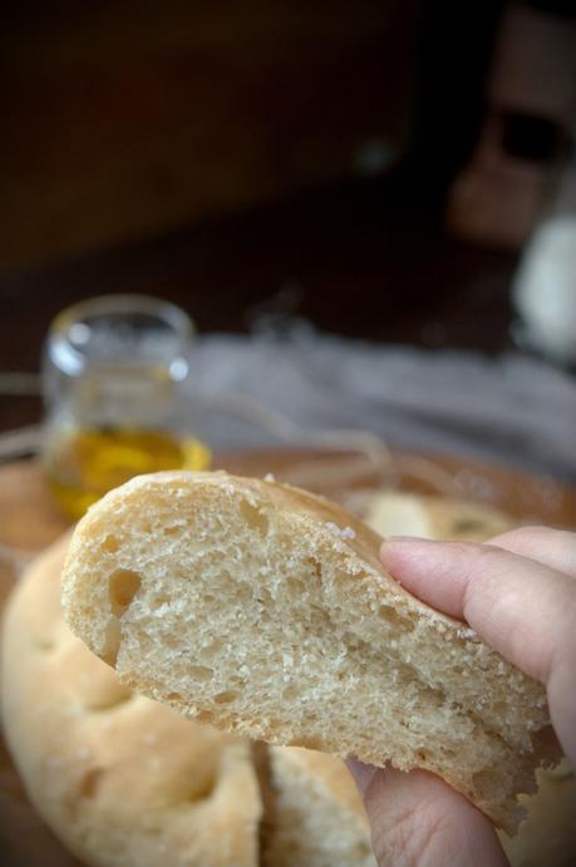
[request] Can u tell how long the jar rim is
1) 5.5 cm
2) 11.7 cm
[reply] 1
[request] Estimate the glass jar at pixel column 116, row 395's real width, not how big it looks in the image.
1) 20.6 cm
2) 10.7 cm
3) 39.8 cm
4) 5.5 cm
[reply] 4
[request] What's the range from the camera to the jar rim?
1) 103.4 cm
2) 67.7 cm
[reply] 2
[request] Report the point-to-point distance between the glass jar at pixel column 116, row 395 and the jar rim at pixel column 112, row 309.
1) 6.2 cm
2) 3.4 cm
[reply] 1
